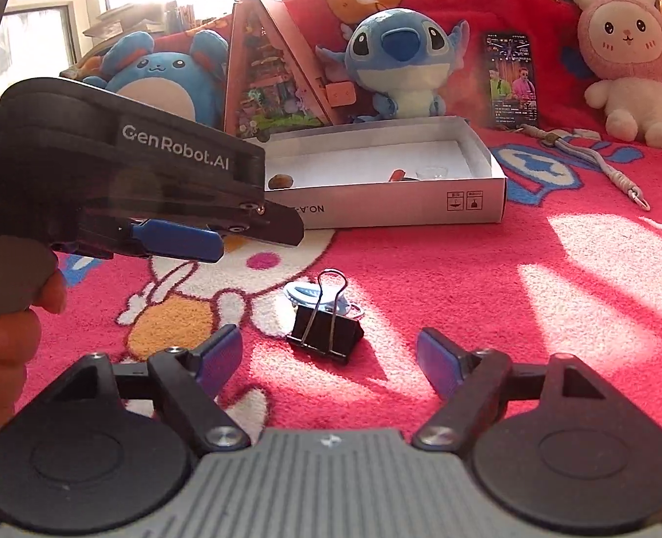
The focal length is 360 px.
how far is it the shallow white cardboard box at (385, 206) to the point at (206, 281) Close to 13.3 cm.
What's the depth to the point at (277, 272)? Roughly 23.2 cm from the viewpoint.
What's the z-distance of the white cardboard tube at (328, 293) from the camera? The camera can't see the white cardboard tube from here.
